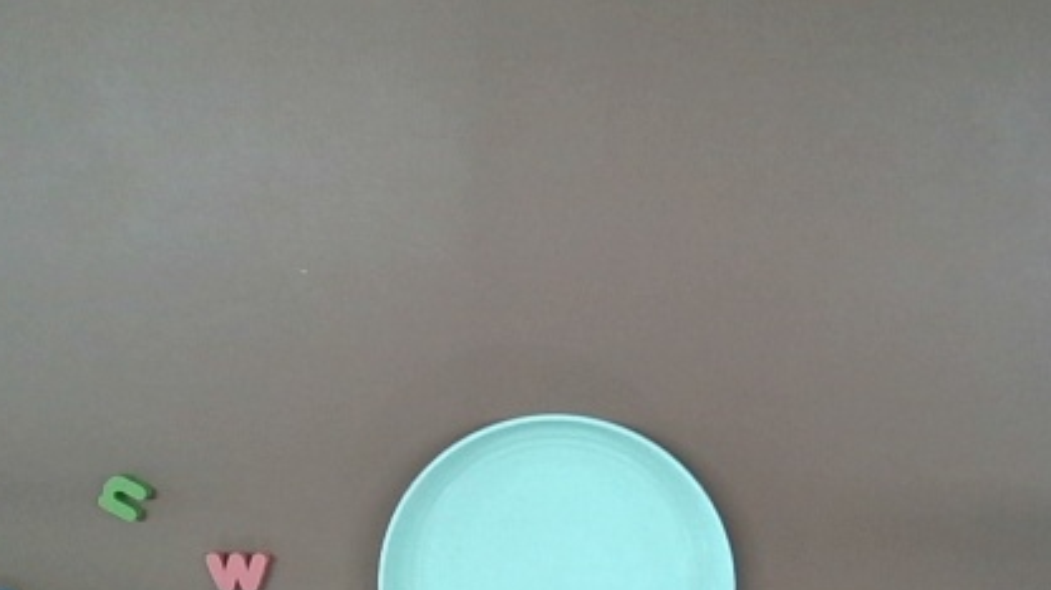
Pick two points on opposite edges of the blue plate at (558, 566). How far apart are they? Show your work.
Actual size ≈ 19.7 cm
Edges: (379, 587), (734, 587)
Apparent size = 734 - 379 = 355 px
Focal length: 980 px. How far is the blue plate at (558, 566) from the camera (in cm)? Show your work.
Depth = focal length · actual size / apparent size = 980 · 19.7 / 355 = 54.4 cm
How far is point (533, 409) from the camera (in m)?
0.548
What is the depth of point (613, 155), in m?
0.523
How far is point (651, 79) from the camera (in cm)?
51.6
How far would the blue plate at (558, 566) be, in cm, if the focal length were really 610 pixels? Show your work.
Depth = focal length · actual size / apparent size = 610 · 19.7 / 355 = 33.9 cm
